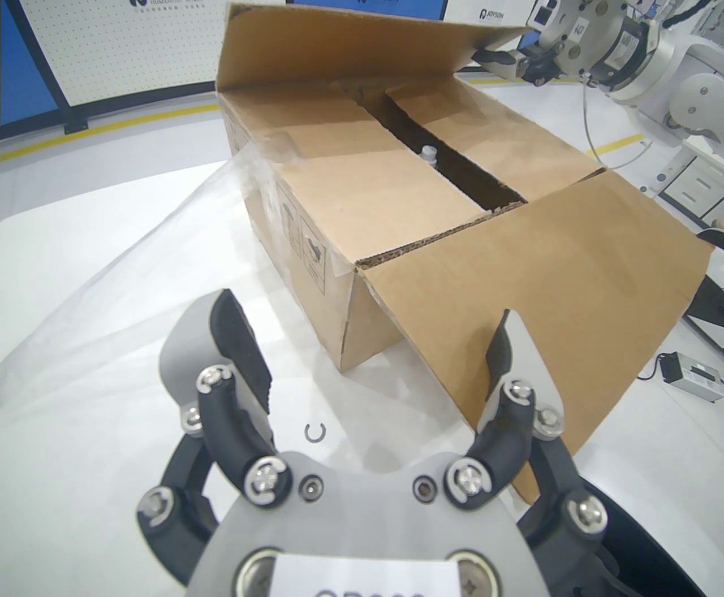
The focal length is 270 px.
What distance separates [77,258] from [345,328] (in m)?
0.36

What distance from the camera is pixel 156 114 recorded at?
1.65 metres

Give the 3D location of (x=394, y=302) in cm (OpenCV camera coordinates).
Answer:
(1.2, 0.2, 12.7)

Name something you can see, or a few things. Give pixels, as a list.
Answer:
- small C-shaped ring [314,431]
- white cap [429,152]
- clear plastic sheet [140,255]

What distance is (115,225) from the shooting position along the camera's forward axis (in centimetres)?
33.4

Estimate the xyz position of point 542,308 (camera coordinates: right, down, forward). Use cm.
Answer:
(9.0, 0.5, 13.8)

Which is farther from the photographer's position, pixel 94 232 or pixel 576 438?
pixel 94 232

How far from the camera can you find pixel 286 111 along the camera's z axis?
0.733 feet

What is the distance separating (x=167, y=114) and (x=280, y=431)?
2.31 metres

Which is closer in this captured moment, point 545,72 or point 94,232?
point 545,72

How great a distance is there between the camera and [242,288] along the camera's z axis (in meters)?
0.31

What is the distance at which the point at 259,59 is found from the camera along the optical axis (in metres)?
0.21

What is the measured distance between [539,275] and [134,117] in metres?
2.43

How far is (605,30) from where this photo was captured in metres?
0.21

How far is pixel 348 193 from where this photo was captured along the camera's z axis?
0.17m

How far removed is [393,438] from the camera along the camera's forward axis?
24.4cm

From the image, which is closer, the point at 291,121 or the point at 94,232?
the point at 291,121

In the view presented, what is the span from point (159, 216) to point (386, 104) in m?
0.33
